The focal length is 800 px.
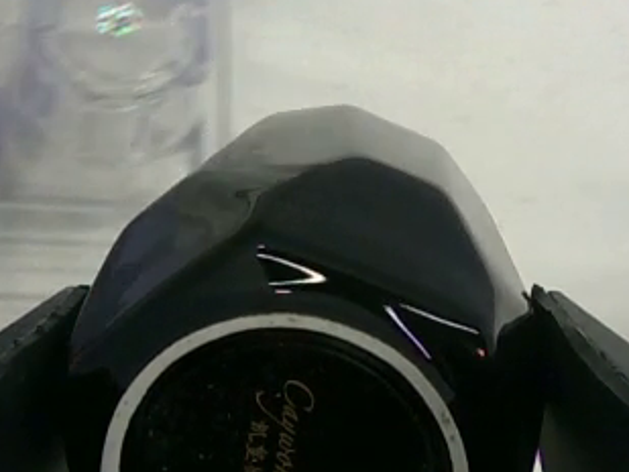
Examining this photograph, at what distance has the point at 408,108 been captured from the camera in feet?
1.50

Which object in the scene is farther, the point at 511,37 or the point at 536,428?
the point at 511,37

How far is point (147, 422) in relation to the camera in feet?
0.38

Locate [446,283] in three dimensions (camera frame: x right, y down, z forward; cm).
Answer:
(2.0, 0.7, 11.9)

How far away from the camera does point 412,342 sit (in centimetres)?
11.1

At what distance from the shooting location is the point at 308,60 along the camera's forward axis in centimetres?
44.4

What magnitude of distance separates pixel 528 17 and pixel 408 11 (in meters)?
0.09

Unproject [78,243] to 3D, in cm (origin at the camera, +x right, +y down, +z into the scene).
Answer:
(-11.3, 0.3, 38.8)

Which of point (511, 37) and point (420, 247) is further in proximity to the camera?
point (511, 37)

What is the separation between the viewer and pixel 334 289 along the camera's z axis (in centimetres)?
11.2

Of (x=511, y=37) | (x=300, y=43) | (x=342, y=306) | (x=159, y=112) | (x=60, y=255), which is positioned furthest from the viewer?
(x=511, y=37)

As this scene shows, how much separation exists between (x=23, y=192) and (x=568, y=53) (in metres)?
0.34

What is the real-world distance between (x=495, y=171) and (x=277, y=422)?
0.38 m

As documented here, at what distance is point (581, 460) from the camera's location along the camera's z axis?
0.365 feet

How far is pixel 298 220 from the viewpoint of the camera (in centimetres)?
12.3

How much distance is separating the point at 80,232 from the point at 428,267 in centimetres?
29.8

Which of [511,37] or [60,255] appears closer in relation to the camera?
[60,255]

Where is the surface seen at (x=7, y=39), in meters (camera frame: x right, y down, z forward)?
(-0.152, -0.098, 0.397)

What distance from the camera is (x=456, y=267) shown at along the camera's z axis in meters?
0.13

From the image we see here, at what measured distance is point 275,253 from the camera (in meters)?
0.12

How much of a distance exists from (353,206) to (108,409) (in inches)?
1.95

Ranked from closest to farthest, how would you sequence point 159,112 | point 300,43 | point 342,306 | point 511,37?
point 342,306, point 159,112, point 300,43, point 511,37
